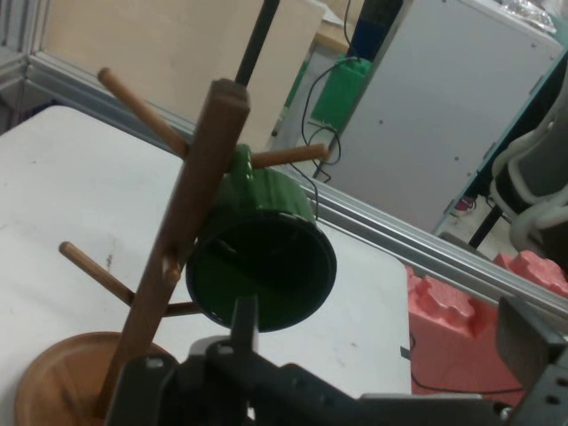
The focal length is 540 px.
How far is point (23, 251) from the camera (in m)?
0.567
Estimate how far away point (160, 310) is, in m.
0.356
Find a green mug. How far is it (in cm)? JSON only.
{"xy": [261, 246], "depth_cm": 39.3}
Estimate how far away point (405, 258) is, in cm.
105.8
